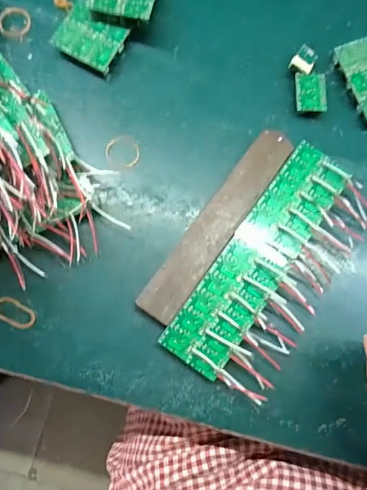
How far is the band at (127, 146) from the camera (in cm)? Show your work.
Edge pixels: (104, 151), (140, 151)
Physical size ≈ 3.3 cm
Apparent size = 140 − 104 = 36 px
Focal length ≈ 400 px
Depth = focal length × physical size / apparent size = 400 × 3.3 / 36 = 36.7 cm
